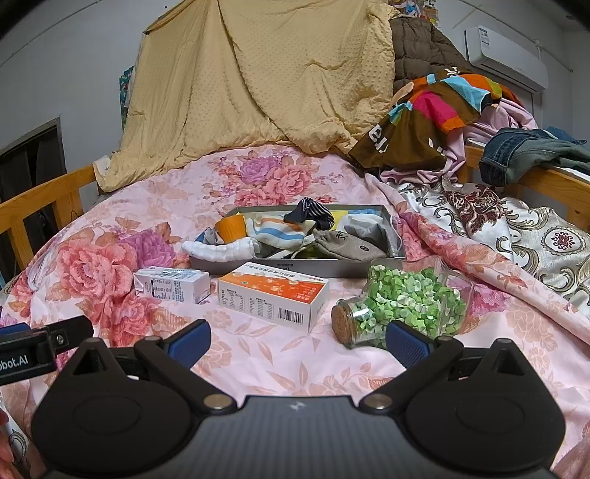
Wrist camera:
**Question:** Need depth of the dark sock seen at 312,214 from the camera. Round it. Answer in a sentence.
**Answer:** The camera is 19 inches from the dark sock seen at 312,214.

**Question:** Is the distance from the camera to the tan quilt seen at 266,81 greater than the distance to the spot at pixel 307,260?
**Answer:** Yes

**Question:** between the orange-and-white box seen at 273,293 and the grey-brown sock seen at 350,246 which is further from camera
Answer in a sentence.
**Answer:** The grey-brown sock is further away.

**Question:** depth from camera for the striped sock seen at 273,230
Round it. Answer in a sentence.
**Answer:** The striped sock seen at 273,230 sits about 17 inches away.

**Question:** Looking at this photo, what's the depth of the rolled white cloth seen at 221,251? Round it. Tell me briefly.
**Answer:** About 16 inches from the camera.

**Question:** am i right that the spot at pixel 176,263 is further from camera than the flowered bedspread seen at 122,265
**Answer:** Yes

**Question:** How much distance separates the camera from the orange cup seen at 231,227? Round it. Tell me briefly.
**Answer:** Around 17 inches.

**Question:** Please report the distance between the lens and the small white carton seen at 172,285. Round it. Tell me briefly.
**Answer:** About 14 inches.

